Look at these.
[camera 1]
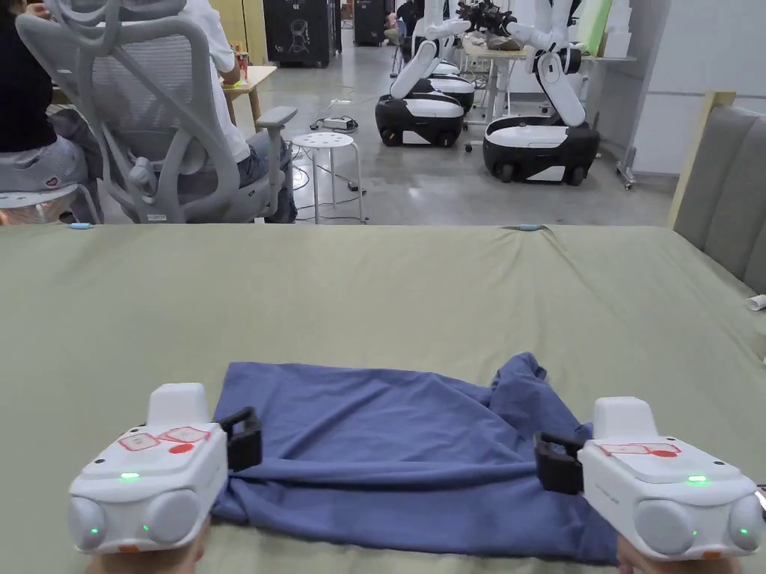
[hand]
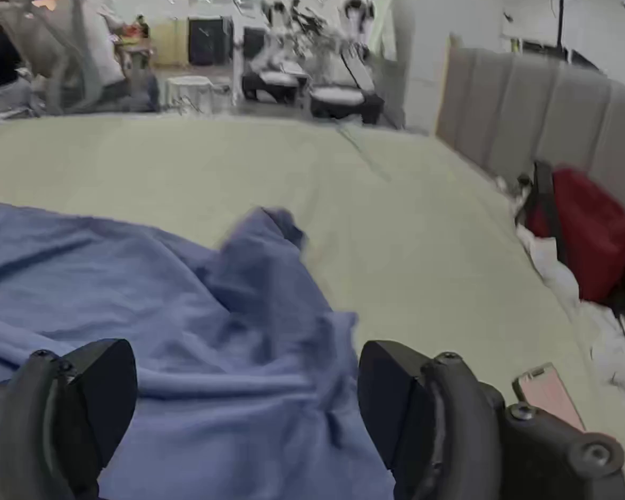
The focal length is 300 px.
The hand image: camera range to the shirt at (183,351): 23.2 cm
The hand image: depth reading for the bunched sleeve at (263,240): 29.6 cm
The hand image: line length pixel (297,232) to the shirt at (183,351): 20.8 cm
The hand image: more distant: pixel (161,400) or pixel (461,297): Pixel (461,297)
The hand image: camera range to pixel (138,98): 119.7 cm
